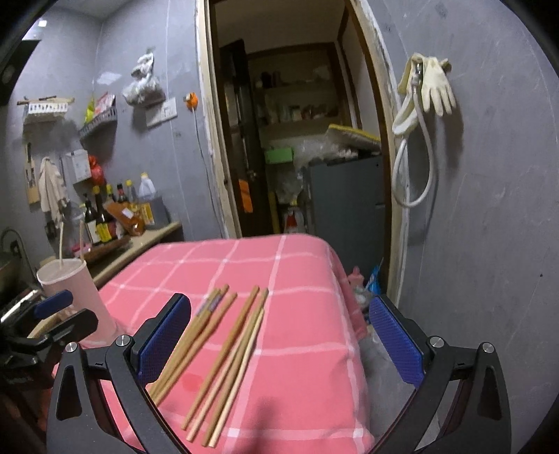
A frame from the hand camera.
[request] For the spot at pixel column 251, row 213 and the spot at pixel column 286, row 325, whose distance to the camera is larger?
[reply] The spot at pixel column 251, row 213.
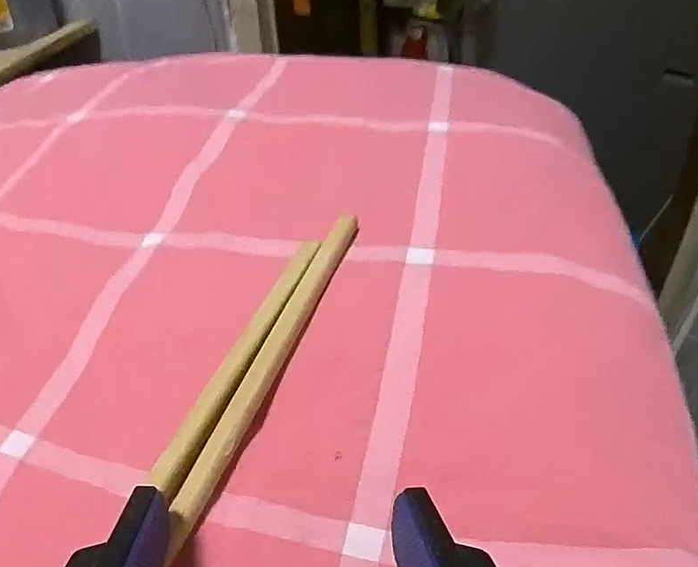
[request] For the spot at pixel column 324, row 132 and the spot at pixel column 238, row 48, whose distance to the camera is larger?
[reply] The spot at pixel column 238, row 48.
